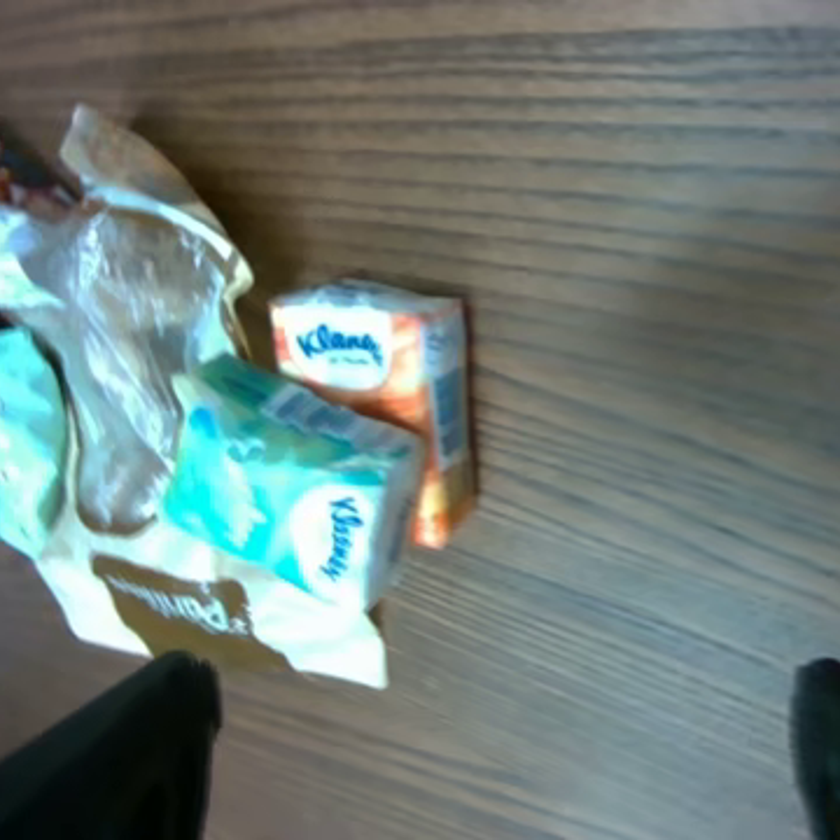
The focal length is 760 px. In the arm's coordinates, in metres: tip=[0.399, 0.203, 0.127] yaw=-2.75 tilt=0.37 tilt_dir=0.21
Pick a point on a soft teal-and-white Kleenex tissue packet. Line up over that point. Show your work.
Soft teal-and-white Kleenex tissue packet: at (297, 474)
Going straight down, the gripper lands at: (692, 385)
Gap right in the image ≈ -0.092 m
Gap up in the image ≈ -0.018 m
Image right, in the arm's axes = (cos(yaw), sin(yaw)) = (cos(-2.75), sin(-2.75)) = (-0.924, -0.382)
Image up, in the arm's axes = (-sin(yaw), cos(yaw)) = (0.382, -0.924)
Move = gap right * image right + gap up * image up = -0.092 * (-0.924, -0.382) + (-0.018) * (0.382, -0.924) = (0.078, 0.052) m
New position = tip + move = (0.399, 0.203) + (0.078, 0.052) = (0.477, 0.255) m
Length of the move = sqrt(0.078^2 + 0.052^2) = 0.094 m
Lined up before moving (within 0.02 m)? 0.094 >= 0.02, so no
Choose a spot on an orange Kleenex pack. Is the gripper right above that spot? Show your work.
Orange Kleenex pack: at (369, 339)
Going straight down, the gripper lands at: (692, 385)
Gap right in the image ≈ -0.086 m
Gap up in the image ≈ 0.011 m
Image right, in the arm's axes = (cos(yaw), sin(yaw)) = (cos(-2.75), sin(-2.75)) = (-0.924, -0.382)
Image up, in the arm's axes = (-sin(yaw), cos(yaw)) = (0.382, -0.924)
Move = gap right * image right + gap up * image up = -0.086 * (-0.924, -0.382) + 0.011 * (0.382, -0.924) = (0.084, 0.023) m
New position = tip + move = (0.399, 0.203) + (0.084, 0.023) = (0.483, 0.226) m
Length of the move = sqrt(0.084^2 + 0.023^2) = 0.087 m
Lined up (within 0.02 m)? 0.087 >= 0.02, so no
